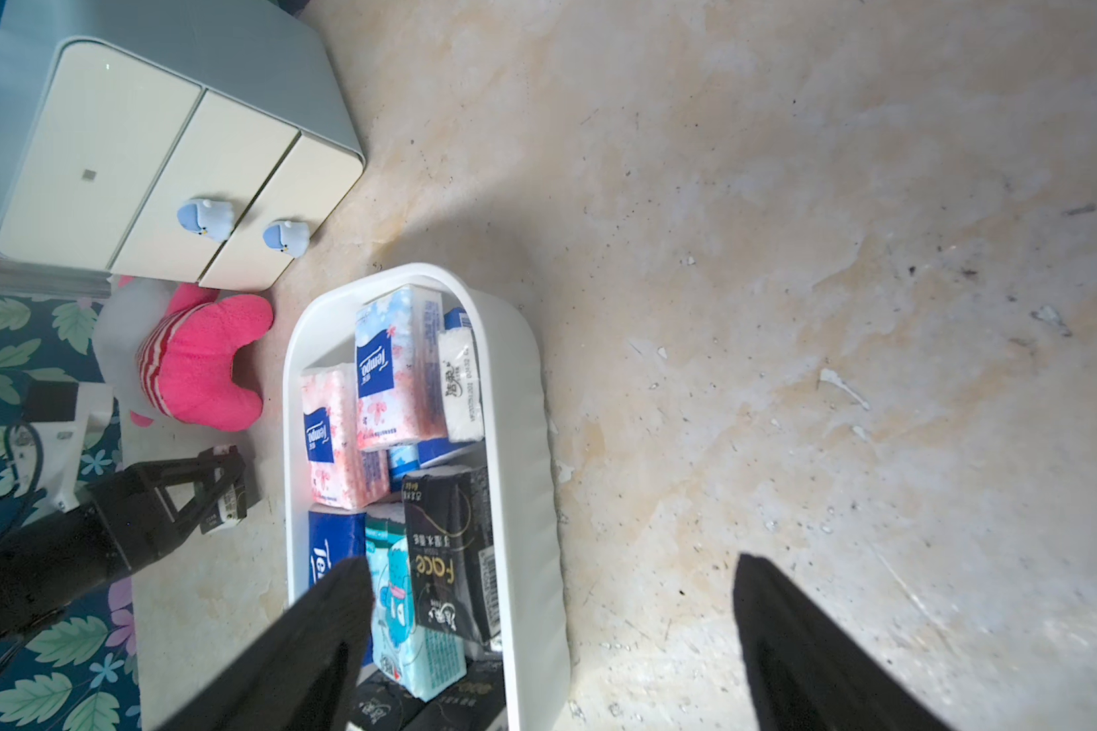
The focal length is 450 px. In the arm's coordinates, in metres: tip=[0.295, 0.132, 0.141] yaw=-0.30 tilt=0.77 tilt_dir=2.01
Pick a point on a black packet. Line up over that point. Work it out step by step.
Black packet: at (446, 494)
Going straight down, the gripper lands at: (695, 470)
Error right in the picture ≈ -0.084 m
Error up in the picture ≈ -0.007 m
Picture right, in the arm's axes = (cos(yaw), sin(yaw)) = (cos(-0.30), sin(-0.30)) = (0.955, -0.296)
Picture up, in the arm's axes = (-sin(yaw), cos(yaw)) = (0.296, 0.955)
Move = error right · picture right + error up · picture up = -0.084 · (0.955, -0.296) + (-0.007) · (0.296, 0.955) = (-0.082, 0.018) m
Goal = tip + move = (0.295, 0.132) + (-0.082, 0.018) = (0.213, 0.150) m
Length of the move = √((-0.082)² + 0.018²) = 0.084 m
Lined up before the move (within 0.02 m)? 0.084 ≥ 0.02, so no
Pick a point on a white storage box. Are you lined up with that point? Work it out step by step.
White storage box: at (322, 343)
Going straight down, the gripper lands at: (695, 470)
Error right in the picture ≈ -0.214 m
Error up in the picture ≈ 0.057 m
Picture right, in the arm's axes = (cos(yaw), sin(yaw)) = (cos(-0.30), sin(-0.30)) = (0.955, -0.296)
Picture up, in the arm's axes = (-sin(yaw), cos(yaw)) = (0.296, 0.955)
Move = error right · picture right + error up · picture up = -0.214 · (0.955, -0.296) + 0.057 · (0.296, 0.955) = (-0.187, 0.118) m
Goal = tip + move = (0.295, 0.132) + (-0.187, 0.118) = (0.108, 0.250) m
Length of the move = √((-0.187)² + 0.118²) = 0.221 m
Lined up (within 0.02 m)? 0.221 ≥ 0.02, so no
